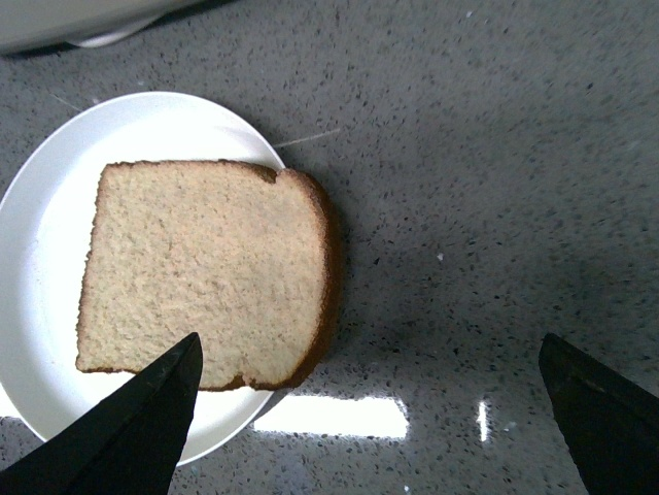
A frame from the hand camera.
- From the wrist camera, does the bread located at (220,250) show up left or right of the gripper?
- Confirmed: left.
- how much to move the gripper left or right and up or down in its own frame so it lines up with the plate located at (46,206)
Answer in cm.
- It's 16.8cm left and 2.3cm down.
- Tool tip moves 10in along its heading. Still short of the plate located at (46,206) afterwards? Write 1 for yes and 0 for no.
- 0
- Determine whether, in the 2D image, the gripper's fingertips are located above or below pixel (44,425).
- In the 2D image, the gripper's fingertips are above pixel (44,425).
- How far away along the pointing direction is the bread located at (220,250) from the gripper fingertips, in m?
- Still 0.082m.
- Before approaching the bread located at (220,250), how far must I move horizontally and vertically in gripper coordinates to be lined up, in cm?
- Go 5.7cm left and 2.0cm down.
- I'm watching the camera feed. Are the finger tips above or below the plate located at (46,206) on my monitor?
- In the picture, the finger tips are below the plate located at (46,206).
